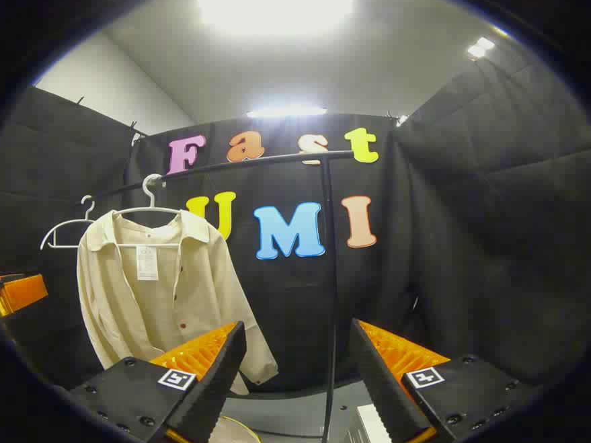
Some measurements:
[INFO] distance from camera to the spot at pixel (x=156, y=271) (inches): 16.8
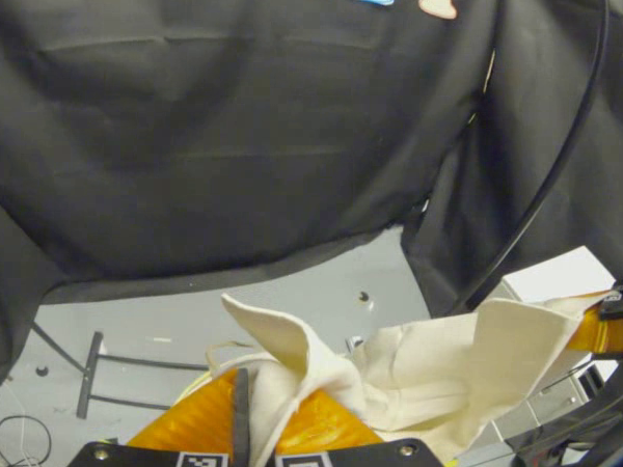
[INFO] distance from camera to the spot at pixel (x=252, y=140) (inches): 34.6
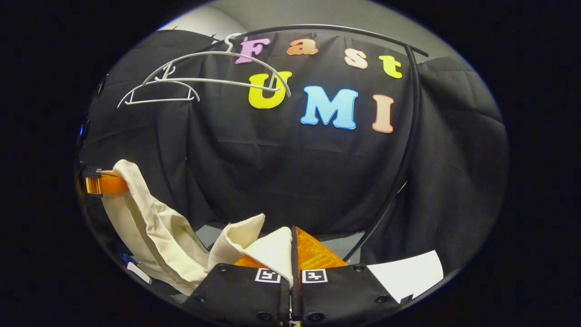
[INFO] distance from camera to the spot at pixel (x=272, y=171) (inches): 40.1
